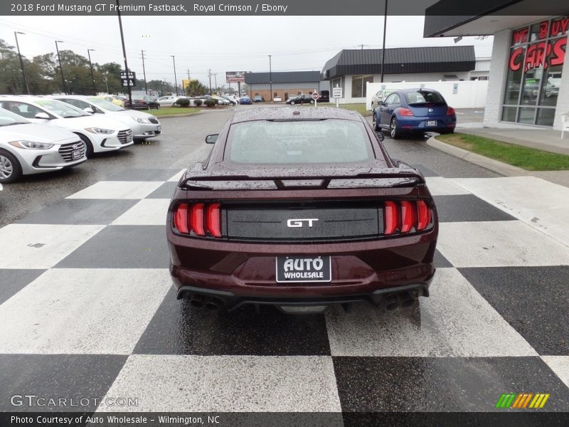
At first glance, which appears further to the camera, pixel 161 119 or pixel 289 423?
pixel 161 119

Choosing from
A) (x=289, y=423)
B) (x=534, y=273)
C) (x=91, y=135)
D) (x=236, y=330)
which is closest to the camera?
(x=289, y=423)

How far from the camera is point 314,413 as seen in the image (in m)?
2.12

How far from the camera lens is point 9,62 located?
68.8 metres

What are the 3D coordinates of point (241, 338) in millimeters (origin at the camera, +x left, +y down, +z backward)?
(305, 886, -2771)

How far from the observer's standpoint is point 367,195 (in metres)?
2.37

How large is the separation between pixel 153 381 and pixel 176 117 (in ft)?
88.8

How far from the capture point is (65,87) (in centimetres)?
6744

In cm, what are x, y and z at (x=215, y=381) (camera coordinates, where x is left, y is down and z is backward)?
(41, 101, -236)

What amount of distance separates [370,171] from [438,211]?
3.36m

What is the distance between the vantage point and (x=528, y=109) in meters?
14.4

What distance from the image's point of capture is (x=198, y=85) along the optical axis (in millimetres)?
77875

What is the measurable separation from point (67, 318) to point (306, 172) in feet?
7.12

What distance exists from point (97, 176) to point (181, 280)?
668 cm

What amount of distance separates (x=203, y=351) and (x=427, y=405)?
143 centimetres

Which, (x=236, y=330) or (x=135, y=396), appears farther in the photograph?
(x=236, y=330)

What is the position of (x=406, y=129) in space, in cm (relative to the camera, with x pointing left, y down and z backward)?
(-389, -269, -1246)

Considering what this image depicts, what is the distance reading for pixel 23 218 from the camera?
5.56 metres

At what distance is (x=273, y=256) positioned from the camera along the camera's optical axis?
7.73ft

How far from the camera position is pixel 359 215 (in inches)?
95.1

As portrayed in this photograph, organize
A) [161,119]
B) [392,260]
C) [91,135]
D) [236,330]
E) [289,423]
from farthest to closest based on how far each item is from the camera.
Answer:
[161,119], [91,135], [236,330], [392,260], [289,423]

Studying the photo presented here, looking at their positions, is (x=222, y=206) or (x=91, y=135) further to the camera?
(x=91, y=135)

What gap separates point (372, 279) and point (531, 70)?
15377 millimetres
